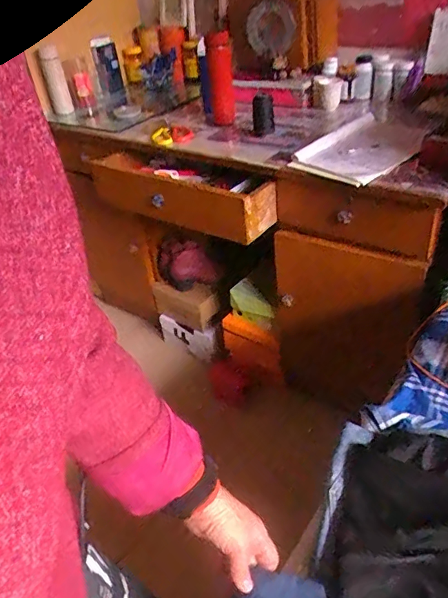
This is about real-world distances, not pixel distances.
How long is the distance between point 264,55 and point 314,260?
0.727 m

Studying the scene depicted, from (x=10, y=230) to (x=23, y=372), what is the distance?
5.6 cm

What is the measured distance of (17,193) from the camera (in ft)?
0.617

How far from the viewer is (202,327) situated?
5.204ft

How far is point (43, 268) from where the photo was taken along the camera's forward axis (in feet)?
0.623

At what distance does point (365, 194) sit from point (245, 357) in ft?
2.192

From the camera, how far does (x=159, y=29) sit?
5.658 ft

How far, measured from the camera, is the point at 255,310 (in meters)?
1.410

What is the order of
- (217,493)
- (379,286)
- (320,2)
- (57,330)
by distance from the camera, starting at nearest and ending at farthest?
(57,330)
(217,493)
(379,286)
(320,2)

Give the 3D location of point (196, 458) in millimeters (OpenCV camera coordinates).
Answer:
(-27, 157, 470)

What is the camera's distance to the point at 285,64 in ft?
4.671

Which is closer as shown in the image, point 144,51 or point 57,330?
point 57,330

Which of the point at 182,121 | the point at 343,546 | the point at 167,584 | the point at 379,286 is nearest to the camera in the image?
the point at 343,546

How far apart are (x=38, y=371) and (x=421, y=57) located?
1.516m

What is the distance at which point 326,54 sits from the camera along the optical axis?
1336mm

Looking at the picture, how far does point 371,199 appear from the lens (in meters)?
0.990

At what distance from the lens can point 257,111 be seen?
49.24 inches

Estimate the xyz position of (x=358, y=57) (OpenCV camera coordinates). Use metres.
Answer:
(0.436, -0.781, 1.552)

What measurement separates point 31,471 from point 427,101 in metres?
1.343

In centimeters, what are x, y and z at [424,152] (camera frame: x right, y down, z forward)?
(45.5, -33.4, 108.8)

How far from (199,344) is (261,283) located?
360 millimetres

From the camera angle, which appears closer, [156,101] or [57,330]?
[57,330]
